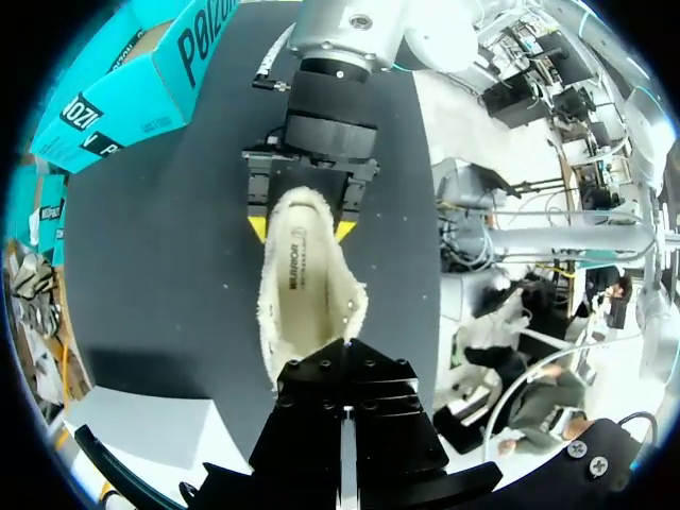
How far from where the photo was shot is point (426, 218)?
1.123ft

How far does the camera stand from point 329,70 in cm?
11.7

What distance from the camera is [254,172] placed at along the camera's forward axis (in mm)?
193

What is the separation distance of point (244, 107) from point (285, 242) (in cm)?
21.0

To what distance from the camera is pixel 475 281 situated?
947mm

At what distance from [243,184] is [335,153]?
0.172 m

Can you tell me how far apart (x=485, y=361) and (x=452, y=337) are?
11.81 inches

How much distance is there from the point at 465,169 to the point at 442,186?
15.9cm

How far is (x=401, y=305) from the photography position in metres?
0.330

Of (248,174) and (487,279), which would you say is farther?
(487,279)

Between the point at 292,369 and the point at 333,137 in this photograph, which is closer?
the point at 292,369

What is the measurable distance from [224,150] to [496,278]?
1.255 metres

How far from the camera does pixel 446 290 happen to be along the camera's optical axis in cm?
99.6

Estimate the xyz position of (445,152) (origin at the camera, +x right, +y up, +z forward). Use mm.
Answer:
(664, 731, 1276)

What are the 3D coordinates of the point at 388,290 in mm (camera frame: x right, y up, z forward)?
(61, -42, 322)

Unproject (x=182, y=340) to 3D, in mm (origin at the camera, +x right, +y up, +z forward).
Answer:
(-218, -105, 225)

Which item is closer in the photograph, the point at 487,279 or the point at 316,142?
the point at 316,142

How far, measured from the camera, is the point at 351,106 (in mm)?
123

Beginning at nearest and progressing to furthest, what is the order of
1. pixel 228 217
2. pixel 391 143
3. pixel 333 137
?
pixel 333 137, pixel 228 217, pixel 391 143

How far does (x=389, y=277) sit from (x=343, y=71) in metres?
0.266

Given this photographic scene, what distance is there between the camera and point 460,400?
4.472 feet

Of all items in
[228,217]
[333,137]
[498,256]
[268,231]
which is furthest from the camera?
[498,256]

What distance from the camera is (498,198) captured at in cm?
97.6
